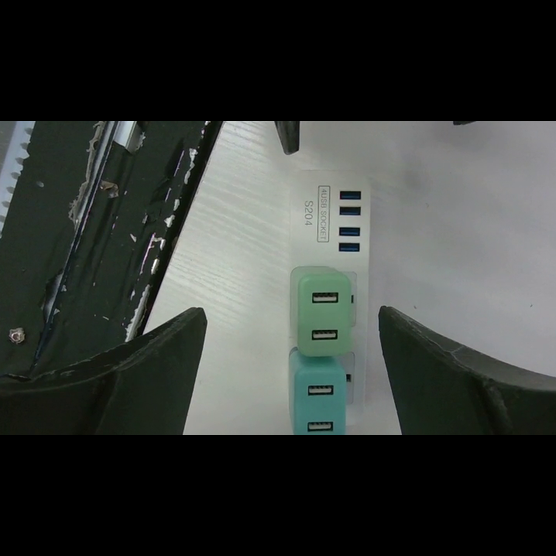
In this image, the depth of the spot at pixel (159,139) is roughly 23.4 centimetres.
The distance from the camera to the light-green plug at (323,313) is 15.7 centimetres.
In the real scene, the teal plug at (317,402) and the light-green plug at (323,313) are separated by 4.4 centimetres, point to point.
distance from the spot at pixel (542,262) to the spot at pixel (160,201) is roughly 26.7 centimetres
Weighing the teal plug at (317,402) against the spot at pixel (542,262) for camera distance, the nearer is the teal plug at (317,402).
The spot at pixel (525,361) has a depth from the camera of 22.5 centimetres.
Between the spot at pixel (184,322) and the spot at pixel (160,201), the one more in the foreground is the spot at pixel (184,322).
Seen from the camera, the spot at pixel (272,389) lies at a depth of 24.2 centimetres.
